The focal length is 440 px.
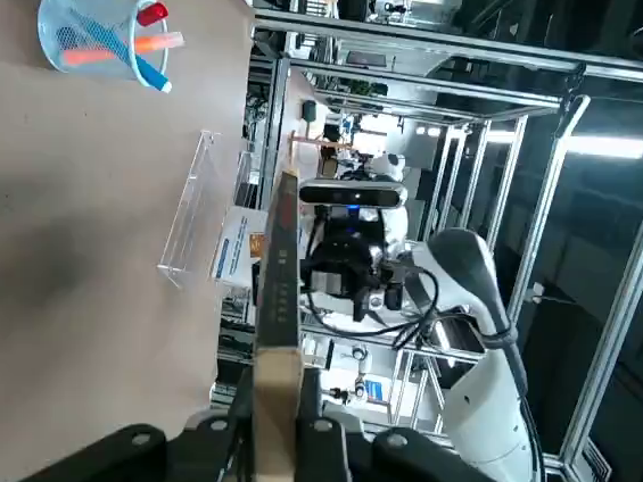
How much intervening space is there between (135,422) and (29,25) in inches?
27.76

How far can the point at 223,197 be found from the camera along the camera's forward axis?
1.194 metres

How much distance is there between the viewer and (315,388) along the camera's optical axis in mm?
133

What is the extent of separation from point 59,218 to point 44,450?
304mm

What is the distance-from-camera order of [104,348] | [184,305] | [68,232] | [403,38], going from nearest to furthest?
[68,232] → [104,348] → [184,305] → [403,38]

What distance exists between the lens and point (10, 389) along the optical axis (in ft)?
1.536

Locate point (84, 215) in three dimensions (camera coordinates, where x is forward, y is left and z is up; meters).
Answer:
(0.558, 0.306, 0.033)

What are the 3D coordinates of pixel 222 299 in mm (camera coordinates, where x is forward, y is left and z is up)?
(1375, 311, -184)

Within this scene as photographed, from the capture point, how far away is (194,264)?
1.040 metres

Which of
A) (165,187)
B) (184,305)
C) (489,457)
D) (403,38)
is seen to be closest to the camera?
(489,457)

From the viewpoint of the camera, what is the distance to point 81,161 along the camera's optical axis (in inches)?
20.95

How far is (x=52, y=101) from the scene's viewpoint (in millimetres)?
465

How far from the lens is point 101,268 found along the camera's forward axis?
0.621 metres

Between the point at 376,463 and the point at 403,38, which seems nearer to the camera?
the point at 376,463

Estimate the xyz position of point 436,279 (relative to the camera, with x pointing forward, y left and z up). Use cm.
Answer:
(56.1, -14.4, -4.8)

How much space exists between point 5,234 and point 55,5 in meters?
0.236

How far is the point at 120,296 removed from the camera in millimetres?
690

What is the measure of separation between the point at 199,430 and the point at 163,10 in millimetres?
431

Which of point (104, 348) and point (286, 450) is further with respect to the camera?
point (104, 348)

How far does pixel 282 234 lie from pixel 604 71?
123.8cm

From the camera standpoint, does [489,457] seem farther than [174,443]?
Yes

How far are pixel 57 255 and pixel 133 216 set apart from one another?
0.190 m

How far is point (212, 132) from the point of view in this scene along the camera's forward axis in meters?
1.016
